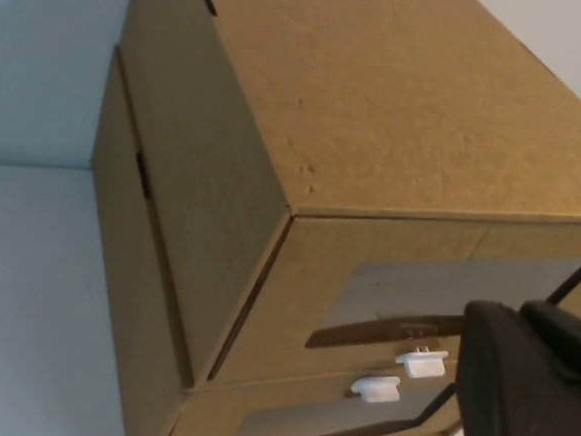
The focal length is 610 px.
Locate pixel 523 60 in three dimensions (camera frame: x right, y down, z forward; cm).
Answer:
(16.2, -11.0, 43.1)

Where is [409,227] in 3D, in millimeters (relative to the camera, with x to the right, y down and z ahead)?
(53, 4, 271)

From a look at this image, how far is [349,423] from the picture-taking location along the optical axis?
476 millimetres

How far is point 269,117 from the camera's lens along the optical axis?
0.279m

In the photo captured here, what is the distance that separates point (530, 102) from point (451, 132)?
3.56 inches

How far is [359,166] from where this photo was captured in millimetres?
274

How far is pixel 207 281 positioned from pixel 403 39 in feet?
0.658

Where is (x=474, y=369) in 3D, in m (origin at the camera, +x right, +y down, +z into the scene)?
(0.032, 0.026, 0.107)

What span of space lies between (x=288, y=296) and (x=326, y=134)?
0.078 m

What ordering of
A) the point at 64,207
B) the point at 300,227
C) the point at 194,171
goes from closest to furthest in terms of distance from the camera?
the point at 300,227 < the point at 194,171 < the point at 64,207

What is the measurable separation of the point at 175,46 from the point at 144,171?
100 mm

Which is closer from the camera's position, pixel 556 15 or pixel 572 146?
pixel 572 146

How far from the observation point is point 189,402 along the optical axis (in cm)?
34.1

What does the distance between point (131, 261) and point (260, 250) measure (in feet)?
0.738

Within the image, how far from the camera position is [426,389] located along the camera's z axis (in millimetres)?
470

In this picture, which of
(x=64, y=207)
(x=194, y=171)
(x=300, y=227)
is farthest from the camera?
(x=64, y=207)

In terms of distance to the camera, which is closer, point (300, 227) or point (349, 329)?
point (300, 227)

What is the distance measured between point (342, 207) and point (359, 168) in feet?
0.101

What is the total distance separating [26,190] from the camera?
59.2 cm

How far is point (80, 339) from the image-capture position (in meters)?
0.499

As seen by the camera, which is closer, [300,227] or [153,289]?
[300,227]

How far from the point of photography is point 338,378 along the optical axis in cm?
38.7

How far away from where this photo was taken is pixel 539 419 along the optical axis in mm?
78
